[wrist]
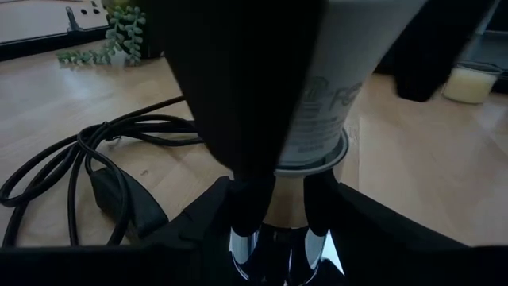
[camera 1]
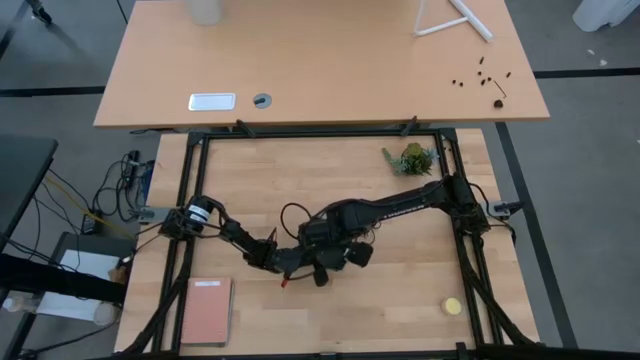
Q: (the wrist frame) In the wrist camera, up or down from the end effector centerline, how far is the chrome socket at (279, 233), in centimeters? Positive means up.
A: -0.5
